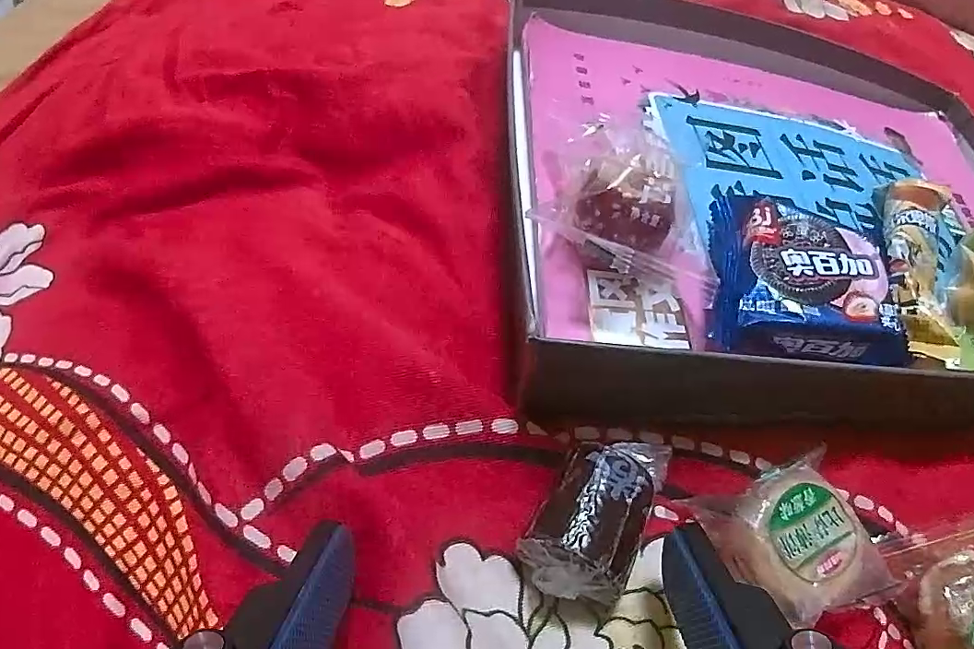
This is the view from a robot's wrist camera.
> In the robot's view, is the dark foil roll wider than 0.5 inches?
yes
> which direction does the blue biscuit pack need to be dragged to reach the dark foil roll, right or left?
left
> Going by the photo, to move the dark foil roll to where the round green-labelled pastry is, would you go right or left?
right
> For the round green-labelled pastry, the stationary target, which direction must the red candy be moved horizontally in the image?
right
